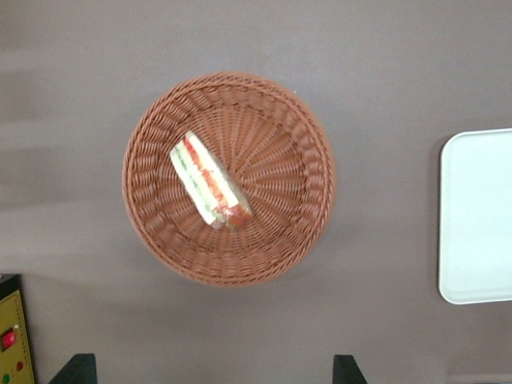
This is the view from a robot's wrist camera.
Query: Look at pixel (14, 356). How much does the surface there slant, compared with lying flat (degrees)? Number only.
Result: 90
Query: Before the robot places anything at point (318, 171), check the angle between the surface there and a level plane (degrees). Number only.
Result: 64
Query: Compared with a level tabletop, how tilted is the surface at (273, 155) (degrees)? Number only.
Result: 2
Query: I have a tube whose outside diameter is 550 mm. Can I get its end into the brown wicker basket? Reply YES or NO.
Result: NO
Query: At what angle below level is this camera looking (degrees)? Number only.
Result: 83
